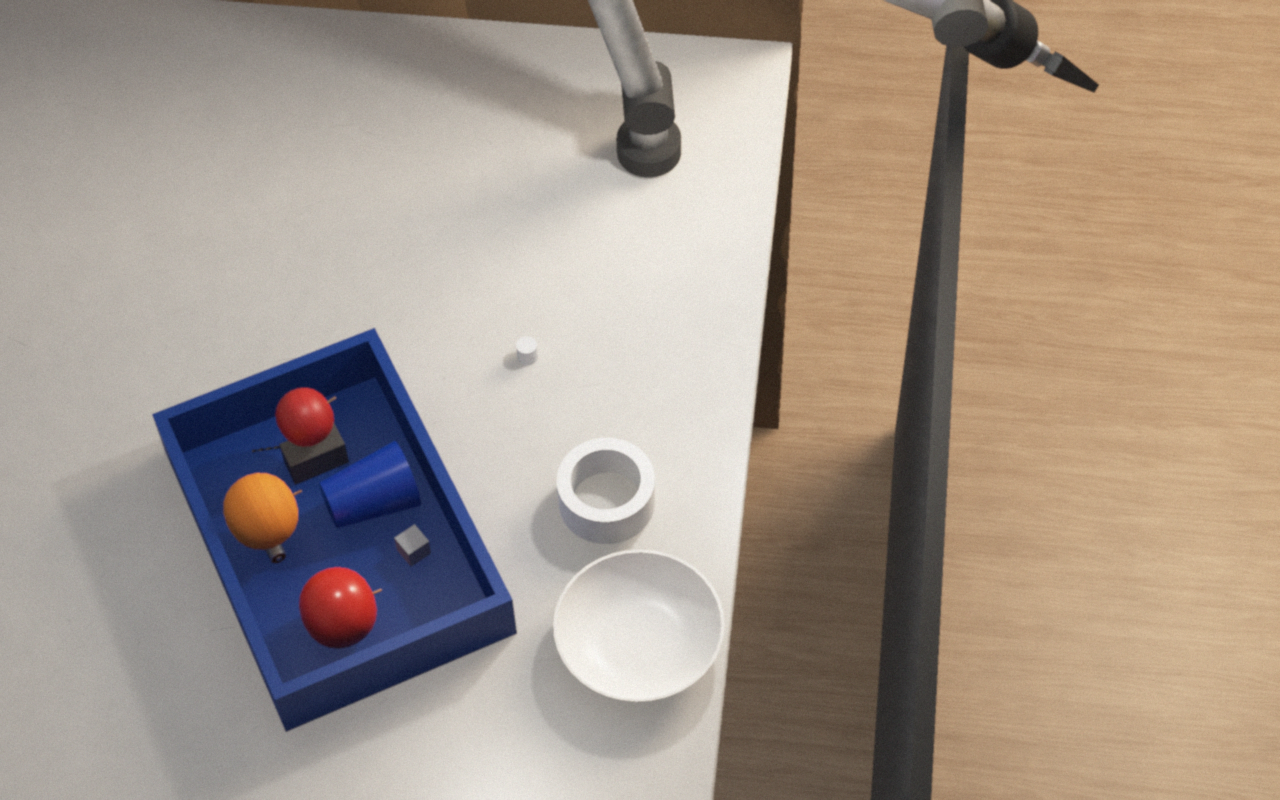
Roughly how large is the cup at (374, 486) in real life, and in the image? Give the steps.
True size ≈ 9.6 cm
Edges: (326, 506), (410, 472)
Apparent size = √((410 - 326)² + (506 - 472)²) = 91 px
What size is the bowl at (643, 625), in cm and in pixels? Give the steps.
True size ≈ 17.6 cm
Edges: (554, 625), (723, 625)
Apparent size = 723 - 554 = 169 px
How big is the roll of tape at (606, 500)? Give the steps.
True size ≈ 11.5 cm
Edges: (606, 438), (606, 543)
Apparent size = 543 - 438 = 105 px
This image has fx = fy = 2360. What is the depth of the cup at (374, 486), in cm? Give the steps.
Depth = focal length × true size / apparent size = 2360 × 9.6 / 91 = 249.0 cm
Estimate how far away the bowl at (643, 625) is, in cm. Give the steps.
Depth = focal length × true size / apparent size = 2360 × 17.6 / 169 = 245.8 cm
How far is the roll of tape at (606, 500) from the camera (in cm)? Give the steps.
Depth = focal length × true size / apparent size = 2360 × 11.5 / 105 = 258.5 cm
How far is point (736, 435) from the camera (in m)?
2.61
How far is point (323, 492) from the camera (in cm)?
251.3
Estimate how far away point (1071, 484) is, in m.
3.60
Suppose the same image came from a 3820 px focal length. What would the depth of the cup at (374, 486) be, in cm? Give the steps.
Depth = focal length × true size / apparent size = 3820 × 9.6 / 91 = 403.0 cm
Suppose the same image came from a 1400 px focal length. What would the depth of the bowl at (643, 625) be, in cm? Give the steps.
Depth = focal length × true size / apparent size = 1400 × 17.6 / 169 = 145.8 cm
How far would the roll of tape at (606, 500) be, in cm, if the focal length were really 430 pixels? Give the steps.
Depth = focal length × true size / apparent size = 430 × 11.5 / 105 = 47.1 cm
